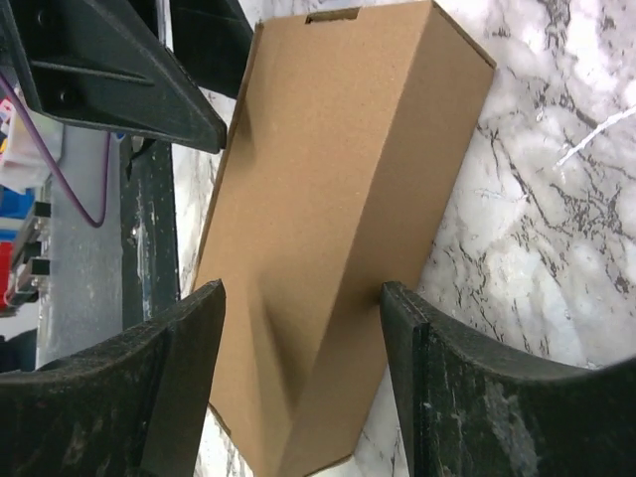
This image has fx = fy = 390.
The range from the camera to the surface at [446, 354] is 8.0 centimeters.
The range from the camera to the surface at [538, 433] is 5.2 centimeters.
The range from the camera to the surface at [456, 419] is 7.3 centimeters.
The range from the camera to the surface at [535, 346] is 13.4 centimeters.
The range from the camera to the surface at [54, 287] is 67.1 centimeters.
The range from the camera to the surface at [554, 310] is 13.1 centimeters.
